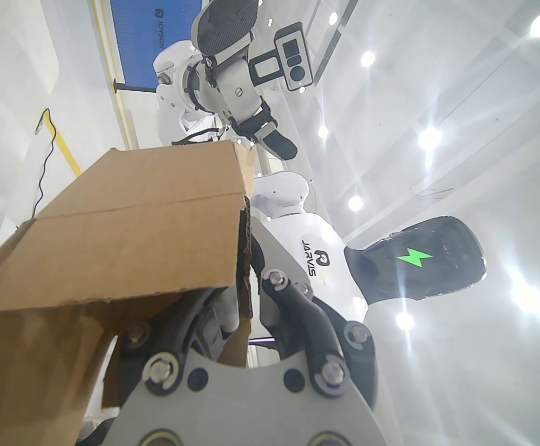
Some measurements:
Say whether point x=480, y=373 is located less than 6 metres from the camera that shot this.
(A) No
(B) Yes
B
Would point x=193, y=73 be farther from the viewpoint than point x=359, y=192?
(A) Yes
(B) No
B
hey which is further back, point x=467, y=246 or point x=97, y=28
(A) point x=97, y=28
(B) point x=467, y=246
A
